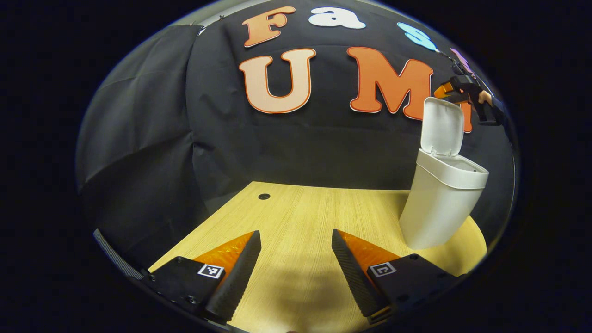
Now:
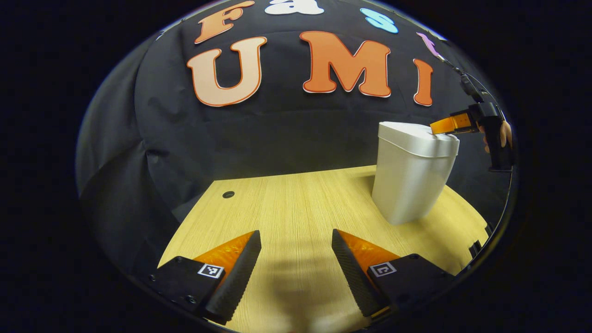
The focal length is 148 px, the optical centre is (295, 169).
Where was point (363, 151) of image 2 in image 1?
[401, 175]
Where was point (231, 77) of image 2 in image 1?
[282, 87]
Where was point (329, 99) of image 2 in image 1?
[374, 119]
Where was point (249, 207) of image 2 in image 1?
[281, 211]
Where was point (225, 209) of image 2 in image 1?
[258, 209]
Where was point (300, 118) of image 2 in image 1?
[345, 134]
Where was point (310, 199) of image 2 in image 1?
[340, 214]
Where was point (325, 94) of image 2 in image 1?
[370, 114]
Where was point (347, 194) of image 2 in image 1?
[377, 214]
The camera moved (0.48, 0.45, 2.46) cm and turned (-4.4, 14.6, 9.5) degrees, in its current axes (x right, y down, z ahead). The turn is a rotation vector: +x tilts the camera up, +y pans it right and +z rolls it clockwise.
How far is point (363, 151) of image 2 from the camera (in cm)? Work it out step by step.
In image 1: (401, 175)
Lens distortion: too large to triangulate
Estimated depth ≈ 58.5 cm
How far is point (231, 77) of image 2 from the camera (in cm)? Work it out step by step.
In image 1: (282, 87)
Lens distortion: too large to triangulate
Estimated depth ≈ 35.8 cm
